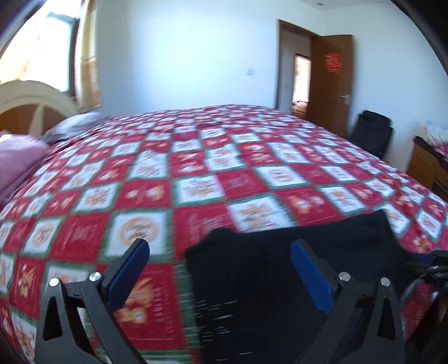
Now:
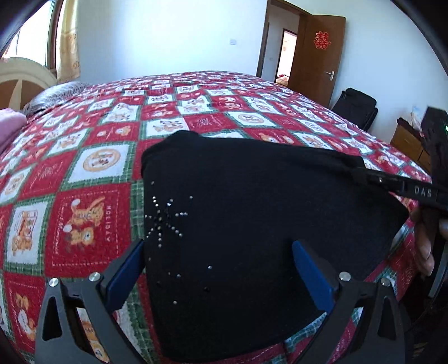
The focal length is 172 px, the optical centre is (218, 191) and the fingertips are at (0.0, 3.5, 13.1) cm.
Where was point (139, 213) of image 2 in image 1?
[186, 298]
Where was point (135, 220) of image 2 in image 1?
[184, 304]
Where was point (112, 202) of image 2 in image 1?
[159, 285]
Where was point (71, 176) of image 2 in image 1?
[109, 248]
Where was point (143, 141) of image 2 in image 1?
[178, 209]
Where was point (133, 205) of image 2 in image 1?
[181, 289]
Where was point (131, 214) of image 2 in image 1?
[179, 298]
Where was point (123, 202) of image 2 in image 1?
[170, 285]
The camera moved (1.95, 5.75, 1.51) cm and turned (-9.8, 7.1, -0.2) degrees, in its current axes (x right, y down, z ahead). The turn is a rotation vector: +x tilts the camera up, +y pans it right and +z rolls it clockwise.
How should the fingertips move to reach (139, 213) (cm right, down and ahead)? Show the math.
Match in image 1: (186, 298)
Lens distortion: too large to triangulate
Depth ≈ 13.3 cm
Right of the camera ≈ -6.7 cm
Down from the camera ≈ 1.9 cm
From the fingertips = (right, down, depth) - fingertips = (-6.7, 1.9, 13.3) - (0.0, 3.5, 13.1) = (-6.7, -1.6, 0.2) cm
Is that point where the fingertips would close? no
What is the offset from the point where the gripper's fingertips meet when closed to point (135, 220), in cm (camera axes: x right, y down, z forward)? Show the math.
Match in image 1: (184, 304)
Lens distortion: too large to triangulate
Depth ≈ 12.8 cm
Right of the camera ≈ -6.8 cm
Down from the camera ≈ 2.4 cm
From the fingertips = (right, down, depth) - fingertips = (-6.8, 2.4, 12.8) - (0.0, 3.5, 13.1) = (-6.8, -1.1, -0.3) cm
Is that point where the fingertips would close? no
